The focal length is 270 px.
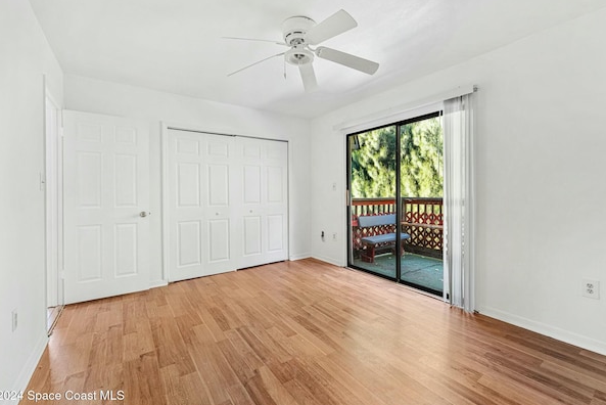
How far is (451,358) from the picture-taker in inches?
75.3

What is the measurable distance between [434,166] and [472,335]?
193 cm

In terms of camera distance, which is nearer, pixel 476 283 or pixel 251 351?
pixel 251 351

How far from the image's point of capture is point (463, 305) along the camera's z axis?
267 cm

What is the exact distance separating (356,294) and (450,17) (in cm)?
275

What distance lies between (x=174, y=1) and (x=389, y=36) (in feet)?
5.34

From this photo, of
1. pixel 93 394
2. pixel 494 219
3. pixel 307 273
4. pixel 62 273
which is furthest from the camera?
pixel 307 273

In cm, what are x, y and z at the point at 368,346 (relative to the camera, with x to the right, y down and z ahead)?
(50, 109, 210)

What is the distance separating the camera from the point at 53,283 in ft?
9.57

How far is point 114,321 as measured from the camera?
8.53 feet

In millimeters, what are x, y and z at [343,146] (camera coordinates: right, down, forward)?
(653, -881, 4281)

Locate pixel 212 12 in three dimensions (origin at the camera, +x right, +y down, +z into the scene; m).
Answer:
(-0.65, -1.36, 1.96)

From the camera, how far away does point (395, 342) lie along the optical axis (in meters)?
2.14

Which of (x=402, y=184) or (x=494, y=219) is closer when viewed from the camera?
(x=494, y=219)

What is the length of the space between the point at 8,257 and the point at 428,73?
3.71 m

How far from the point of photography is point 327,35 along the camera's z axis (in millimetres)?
1833

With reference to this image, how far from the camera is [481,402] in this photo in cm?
151

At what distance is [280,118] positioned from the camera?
4593 mm

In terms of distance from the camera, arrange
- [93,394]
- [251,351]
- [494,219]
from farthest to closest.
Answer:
[494,219] → [251,351] → [93,394]

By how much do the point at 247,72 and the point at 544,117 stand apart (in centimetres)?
277

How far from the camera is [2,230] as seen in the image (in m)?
1.52

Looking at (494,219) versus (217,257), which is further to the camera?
(217,257)

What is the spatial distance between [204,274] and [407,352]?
290 centimetres
